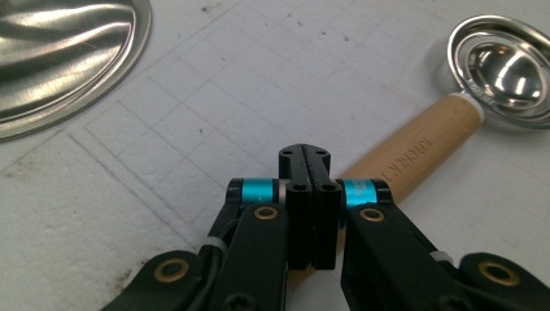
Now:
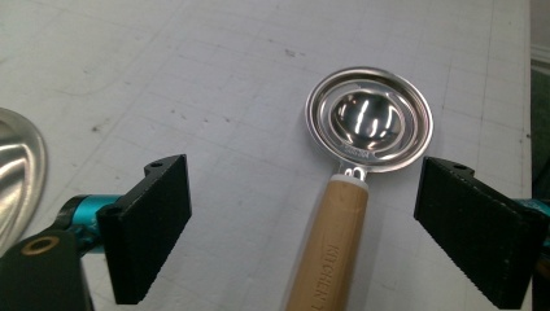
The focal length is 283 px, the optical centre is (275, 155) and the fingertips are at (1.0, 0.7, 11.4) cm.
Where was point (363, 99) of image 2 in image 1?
[512, 53]
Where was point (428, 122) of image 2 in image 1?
out of view
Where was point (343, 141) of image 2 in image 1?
[473, 82]
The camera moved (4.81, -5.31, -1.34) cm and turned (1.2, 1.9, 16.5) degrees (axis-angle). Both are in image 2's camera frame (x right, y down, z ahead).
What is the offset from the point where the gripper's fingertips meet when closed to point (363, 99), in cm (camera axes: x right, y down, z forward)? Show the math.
Same point in image 1: (512, 53)
Lens distortion: small
With the camera's turn undone = (512, 53) rotated by (-1.2, -1.9, -16.5) degrees = (458, 3)
Disparity in y = 3 - 99 = -96 px
Pixels from centre = 3 - 155 = -152 px
Depth = (focal length × move down - pixels from centre × move ahead) / disparity = (283 × (-5.31) - (-152) × (-1.34)) / (-96) = (-1502.73 - 203.68) / (-96) = -1706.41 / (-96) = 17.8 cm
Right of the camera = (x - centre x) × depth / focal length = (363 - 275) × 17.8 / 283 = 5.5 cm
Down from the camera = (y - centre y) × depth / focal length = (99 - 155) × 17.8 / 283 = -3.5 cm
From the fingertips = (right, down, depth) - fingertips = (5.5, -3.5, 17.8) - (1.0, 0.7, 11.4) = (4.5, -4.2, 6.4) cm
Would the fingertips close on that exact spot? no
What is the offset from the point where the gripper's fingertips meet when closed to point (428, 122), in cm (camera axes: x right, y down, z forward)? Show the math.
Same point in image 1: out of view, so can't triangulate
Depth ≈ 16.5 cm
Right of the camera = (x - centre x) × depth / focal length = (428 - 275) × 16.5 / 283 = 8.9 cm
Down from the camera = (y - centre y) × depth / focal length = (122 - 155) × 16.5 / 283 = -1.9 cm
From the fingertips = (right, down, depth) - fingertips = (8.9, -1.9, 16.5) - (1.0, 0.7, 11.4) = (7.9, -2.6, 5.1) cm
Would the fingertips close on that exact spot? no
